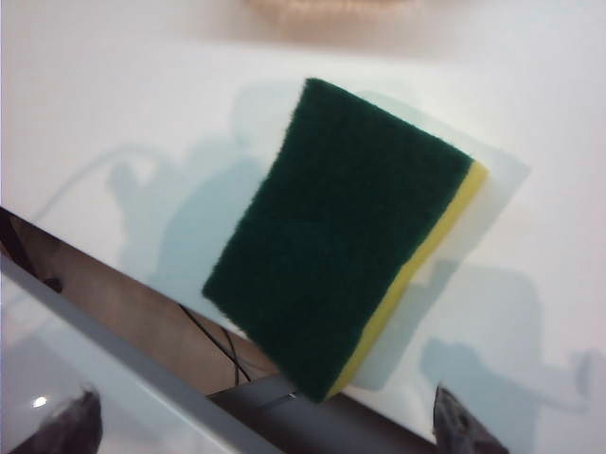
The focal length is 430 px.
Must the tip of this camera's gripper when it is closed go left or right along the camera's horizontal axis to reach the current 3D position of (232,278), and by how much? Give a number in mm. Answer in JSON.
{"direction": "left", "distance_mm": 23}

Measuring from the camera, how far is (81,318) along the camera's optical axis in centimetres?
31.5

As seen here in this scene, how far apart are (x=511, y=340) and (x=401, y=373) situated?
0.043m

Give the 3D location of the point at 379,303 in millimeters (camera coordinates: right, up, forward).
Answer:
(24, -27, 149)

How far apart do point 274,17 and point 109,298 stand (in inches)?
50.12

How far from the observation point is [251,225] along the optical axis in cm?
17.6

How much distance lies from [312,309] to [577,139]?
0.107 meters

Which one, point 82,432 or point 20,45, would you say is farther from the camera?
point 20,45

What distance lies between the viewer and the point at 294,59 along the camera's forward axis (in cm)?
20.0

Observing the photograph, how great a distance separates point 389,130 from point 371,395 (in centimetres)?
10.6

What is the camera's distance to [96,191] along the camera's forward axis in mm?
275

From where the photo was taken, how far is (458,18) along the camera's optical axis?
0.162 m

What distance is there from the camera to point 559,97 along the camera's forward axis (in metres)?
0.145

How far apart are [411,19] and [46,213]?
27.2cm

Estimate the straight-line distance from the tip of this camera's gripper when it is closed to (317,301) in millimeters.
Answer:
65

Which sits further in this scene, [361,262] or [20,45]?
[20,45]

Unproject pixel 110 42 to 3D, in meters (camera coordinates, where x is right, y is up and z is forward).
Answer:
(-0.123, 0.115, 0.270)

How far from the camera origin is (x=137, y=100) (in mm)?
255

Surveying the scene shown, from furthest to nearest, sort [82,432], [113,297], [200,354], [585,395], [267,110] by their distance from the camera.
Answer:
[113,297], [200,354], [267,110], [585,395], [82,432]

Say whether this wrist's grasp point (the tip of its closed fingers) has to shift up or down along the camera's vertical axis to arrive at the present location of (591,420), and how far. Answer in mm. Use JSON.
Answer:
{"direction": "down", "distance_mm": 25}

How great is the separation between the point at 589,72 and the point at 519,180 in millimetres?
40

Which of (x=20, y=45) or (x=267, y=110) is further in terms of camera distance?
(x=20, y=45)

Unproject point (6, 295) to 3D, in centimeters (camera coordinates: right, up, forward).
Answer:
(-23.7, -5.5, 33.9)

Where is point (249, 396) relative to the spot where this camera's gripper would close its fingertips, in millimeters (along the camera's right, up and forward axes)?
(-35, -91, 227)

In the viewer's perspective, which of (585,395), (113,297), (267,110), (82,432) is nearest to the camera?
(82,432)

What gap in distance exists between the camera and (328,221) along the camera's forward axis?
0.520 feet

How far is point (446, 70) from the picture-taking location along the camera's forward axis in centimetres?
16.4
